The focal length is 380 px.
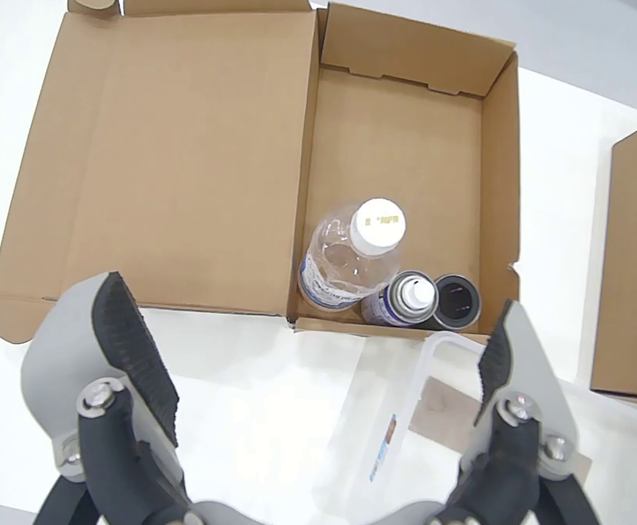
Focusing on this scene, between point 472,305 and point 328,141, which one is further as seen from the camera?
point 328,141

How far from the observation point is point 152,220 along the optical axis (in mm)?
344

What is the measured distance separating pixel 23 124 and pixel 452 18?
164.2cm

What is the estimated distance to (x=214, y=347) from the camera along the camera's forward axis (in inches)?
14.45

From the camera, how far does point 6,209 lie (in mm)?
372

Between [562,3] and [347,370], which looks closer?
[347,370]

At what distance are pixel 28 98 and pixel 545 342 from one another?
2.044ft

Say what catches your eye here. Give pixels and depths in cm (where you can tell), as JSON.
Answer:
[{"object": "black cylinder", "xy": [457, 303], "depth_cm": 33.5}, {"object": "clear bottle", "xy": [345, 254]}, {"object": "spray can", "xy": [403, 300], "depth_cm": 29.2}]

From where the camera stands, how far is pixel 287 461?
1.154 ft

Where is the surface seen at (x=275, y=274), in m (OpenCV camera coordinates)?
(-0.036, 0.010, 0.321)

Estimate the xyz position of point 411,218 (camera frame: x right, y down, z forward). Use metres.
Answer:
(0.103, -0.048, 0.417)

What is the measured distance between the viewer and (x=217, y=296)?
0.317 meters

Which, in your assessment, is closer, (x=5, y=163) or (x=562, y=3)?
(x=5, y=163)

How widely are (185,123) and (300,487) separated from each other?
1.214ft

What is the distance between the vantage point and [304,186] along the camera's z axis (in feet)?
1.230

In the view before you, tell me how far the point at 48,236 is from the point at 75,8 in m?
0.254

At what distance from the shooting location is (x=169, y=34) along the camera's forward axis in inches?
15.78

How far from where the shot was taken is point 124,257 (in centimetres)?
33.6
